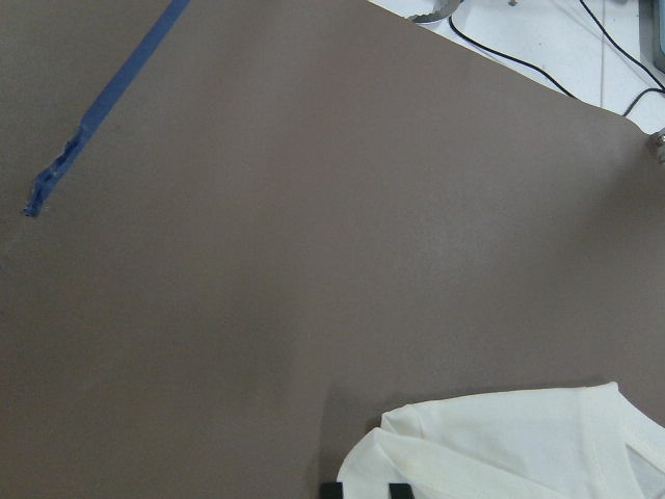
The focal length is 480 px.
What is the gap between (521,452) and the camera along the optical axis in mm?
252

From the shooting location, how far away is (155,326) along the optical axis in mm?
229

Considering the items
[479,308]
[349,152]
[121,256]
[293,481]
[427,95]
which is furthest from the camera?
[427,95]

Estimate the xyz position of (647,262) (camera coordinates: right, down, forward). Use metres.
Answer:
(0.220, 0.007, 0.337)

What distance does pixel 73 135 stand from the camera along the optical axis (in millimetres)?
257

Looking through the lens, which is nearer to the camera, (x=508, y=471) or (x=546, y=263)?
(x=508, y=471)

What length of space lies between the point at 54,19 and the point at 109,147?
0.10 m

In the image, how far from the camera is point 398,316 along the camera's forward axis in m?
0.27

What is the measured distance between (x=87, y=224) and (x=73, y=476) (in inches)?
4.53

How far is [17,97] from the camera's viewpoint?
0.842 feet

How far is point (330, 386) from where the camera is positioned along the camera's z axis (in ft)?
0.79

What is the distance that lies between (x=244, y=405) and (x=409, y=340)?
0.09 m

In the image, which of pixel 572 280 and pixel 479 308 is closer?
pixel 479 308

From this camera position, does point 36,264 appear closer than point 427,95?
Yes

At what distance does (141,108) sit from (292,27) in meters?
0.12

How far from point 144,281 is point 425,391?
0.15m

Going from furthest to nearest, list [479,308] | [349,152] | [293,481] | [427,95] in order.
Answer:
[427,95]
[349,152]
[479,308]
[293,481]

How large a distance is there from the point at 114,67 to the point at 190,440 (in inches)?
8.39

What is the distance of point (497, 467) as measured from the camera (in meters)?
0.25

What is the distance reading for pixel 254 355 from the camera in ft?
0.77

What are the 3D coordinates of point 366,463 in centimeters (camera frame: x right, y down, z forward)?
(1.5, 9.5, 21.8)

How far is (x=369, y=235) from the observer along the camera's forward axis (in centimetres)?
28.3

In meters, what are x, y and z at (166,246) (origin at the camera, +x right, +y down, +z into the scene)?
(-0.085, -0.003, 0.246)
